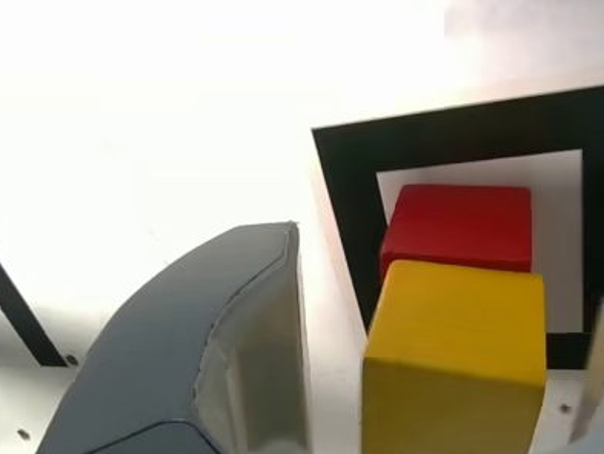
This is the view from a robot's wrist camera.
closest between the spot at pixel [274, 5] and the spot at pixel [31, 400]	The spot at pixel [274, 5].
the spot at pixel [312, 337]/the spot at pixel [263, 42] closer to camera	The spot at pixel [263, 42].
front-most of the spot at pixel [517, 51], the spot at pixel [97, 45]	The spot at pixel [517, 51].
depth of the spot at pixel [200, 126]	21.1 cm.
